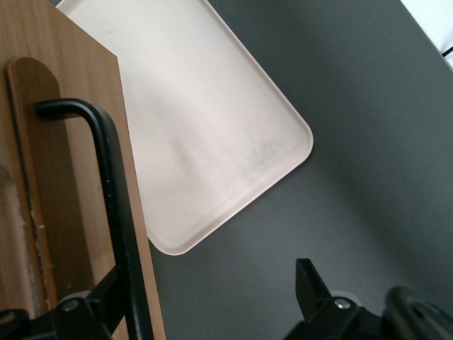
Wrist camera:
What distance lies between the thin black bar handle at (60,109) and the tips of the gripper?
111 millimeters.
